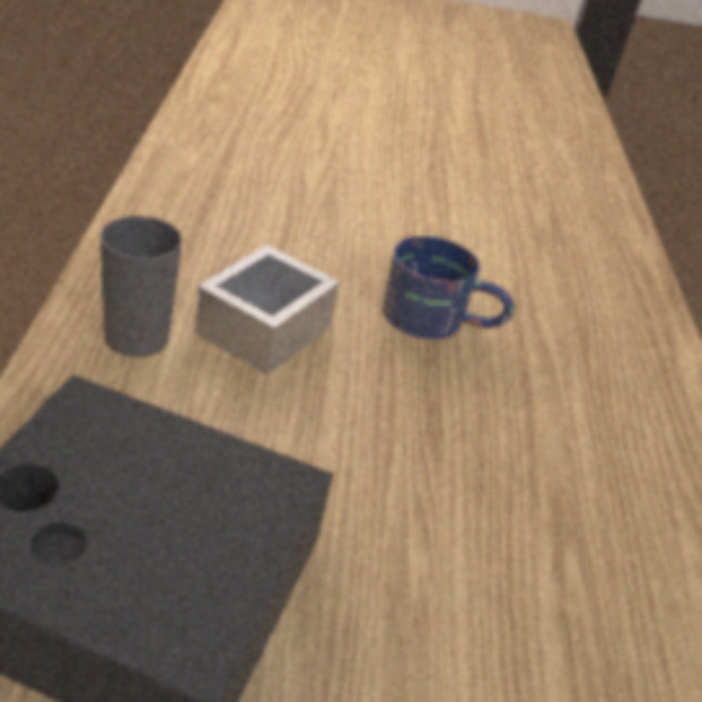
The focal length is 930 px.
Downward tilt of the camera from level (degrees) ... 37°
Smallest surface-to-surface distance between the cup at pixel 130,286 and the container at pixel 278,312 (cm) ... 2 centimeters
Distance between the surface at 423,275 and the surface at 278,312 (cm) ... 14 centimeters
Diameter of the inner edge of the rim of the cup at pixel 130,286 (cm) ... 6 centimeters
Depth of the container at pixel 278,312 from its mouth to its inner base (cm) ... 4 centimeters
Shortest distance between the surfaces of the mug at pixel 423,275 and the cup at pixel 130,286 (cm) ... 18 centimeters
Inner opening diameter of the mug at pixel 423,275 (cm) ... 7 centimeters
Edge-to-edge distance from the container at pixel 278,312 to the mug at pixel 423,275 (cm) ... 5 centimeters
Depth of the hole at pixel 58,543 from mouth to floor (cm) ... 1 centimeter
